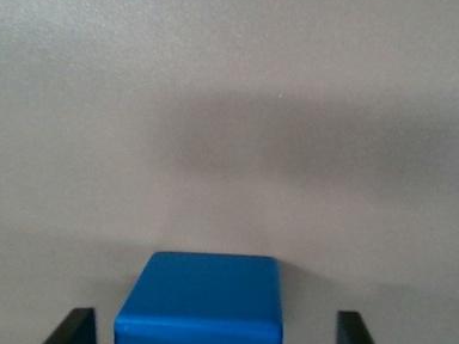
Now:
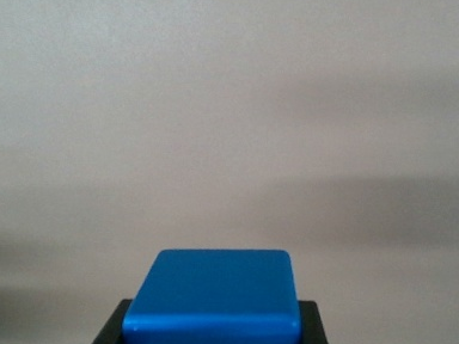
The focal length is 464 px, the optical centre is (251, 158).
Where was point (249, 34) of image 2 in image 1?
out of view
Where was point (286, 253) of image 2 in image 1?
moved
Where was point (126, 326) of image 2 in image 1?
on the gripper
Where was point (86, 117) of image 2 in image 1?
out of view
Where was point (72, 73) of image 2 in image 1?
out of view
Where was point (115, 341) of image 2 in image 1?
on the gripper
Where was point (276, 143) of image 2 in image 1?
out of view
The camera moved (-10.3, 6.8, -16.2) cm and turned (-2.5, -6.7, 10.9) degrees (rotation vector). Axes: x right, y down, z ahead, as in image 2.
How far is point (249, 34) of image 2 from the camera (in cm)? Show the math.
Same point in image 1: out of view, so can't triangulate
Depth by eye ≈ 33.8 cm
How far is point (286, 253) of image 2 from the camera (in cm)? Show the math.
Same point in image 1: it moved, so can't triangulate
Depth by eye ≈ 16.7 cm
